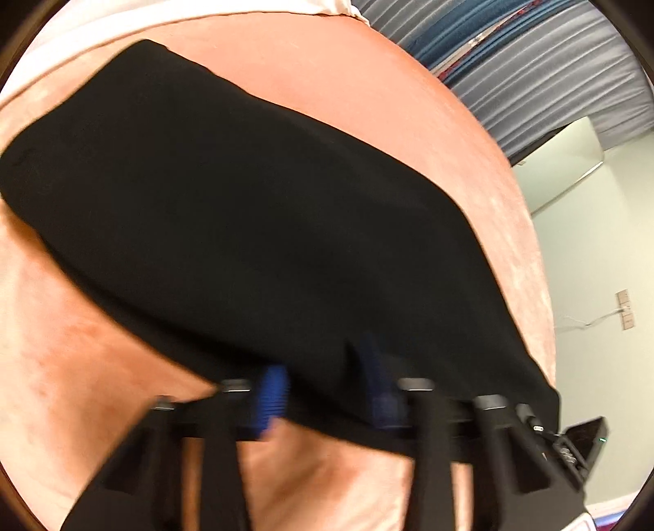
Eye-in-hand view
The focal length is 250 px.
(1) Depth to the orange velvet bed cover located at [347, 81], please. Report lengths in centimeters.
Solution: 29.3 centimeters
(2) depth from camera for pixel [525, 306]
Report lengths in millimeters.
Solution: 375 millimeters
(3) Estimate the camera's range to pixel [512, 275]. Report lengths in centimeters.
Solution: 36.9 centimeters
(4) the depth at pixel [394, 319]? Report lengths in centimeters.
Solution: 14.8 centimeters
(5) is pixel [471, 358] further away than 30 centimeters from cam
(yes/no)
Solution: no
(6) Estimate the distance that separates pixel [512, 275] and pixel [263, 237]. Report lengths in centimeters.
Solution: 44.3 centimeters
